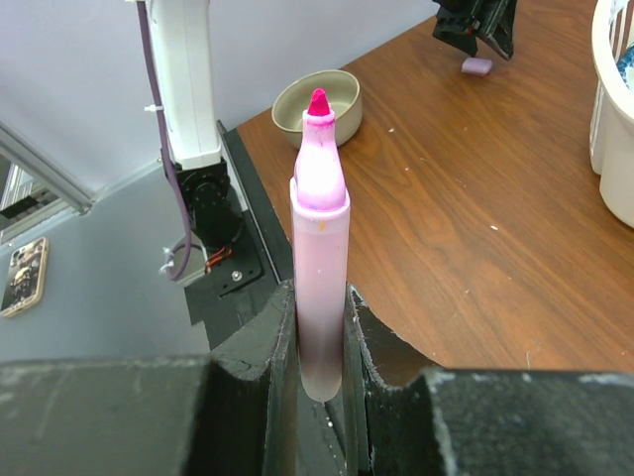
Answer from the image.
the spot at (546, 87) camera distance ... 0.544 meters
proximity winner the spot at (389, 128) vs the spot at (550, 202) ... the spot at (550, 202)
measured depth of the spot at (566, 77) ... 0.542 meters
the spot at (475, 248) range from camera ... 0.447 meters
